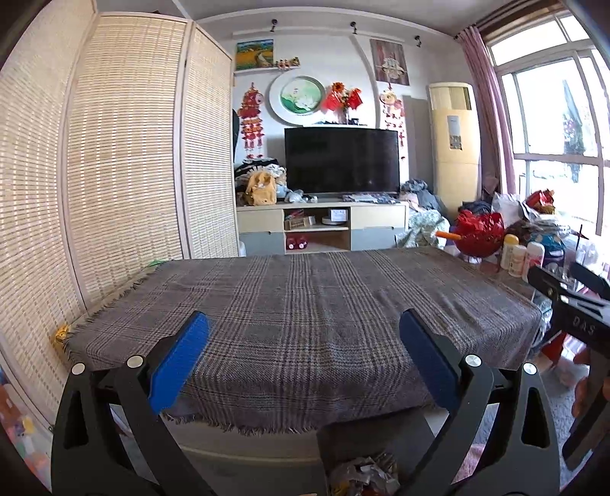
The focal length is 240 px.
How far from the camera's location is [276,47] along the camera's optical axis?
1.779 metres

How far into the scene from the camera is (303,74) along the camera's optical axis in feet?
6.177

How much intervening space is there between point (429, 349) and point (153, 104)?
0.990m

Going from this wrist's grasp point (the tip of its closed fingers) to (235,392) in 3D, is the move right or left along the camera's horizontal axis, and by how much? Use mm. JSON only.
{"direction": "left", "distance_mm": 94}

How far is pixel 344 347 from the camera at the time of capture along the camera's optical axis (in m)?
0.314

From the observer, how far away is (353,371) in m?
0.266

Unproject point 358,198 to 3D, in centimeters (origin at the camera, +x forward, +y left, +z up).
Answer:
(182.3, -42.4, 38.0)

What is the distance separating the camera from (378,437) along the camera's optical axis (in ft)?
0.912

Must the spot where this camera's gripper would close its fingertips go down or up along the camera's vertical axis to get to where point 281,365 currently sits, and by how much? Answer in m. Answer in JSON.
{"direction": "down", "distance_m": 0.124}

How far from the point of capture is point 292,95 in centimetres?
195.2

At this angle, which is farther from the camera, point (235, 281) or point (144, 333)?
point (235, 281)

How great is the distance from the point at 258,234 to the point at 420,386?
5.224 ft

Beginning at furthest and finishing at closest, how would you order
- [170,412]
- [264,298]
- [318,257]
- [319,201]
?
[319,201], [318,257], [264,298], [170,412]

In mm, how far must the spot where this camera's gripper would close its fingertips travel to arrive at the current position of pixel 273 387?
199

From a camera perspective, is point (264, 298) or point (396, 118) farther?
point (396, 118)

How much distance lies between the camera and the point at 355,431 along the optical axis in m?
0.298

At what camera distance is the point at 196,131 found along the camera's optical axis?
2.796ft

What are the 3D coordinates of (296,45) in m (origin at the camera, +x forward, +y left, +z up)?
(1.778, 0.095, 2.091)

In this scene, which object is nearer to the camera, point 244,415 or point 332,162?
point 244,415

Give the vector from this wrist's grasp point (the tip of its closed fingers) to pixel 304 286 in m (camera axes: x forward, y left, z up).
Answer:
(0.397, 0.002, -0.057)

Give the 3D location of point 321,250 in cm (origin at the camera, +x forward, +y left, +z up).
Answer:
(187.2, -12.8, -3.4)

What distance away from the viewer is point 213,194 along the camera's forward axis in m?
1.049

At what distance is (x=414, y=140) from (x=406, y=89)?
602mm

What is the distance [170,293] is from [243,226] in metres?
1.273

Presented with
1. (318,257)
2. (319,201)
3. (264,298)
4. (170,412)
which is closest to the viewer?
(170,412)

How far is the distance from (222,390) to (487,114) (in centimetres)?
261.5

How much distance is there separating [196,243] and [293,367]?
0.803 m
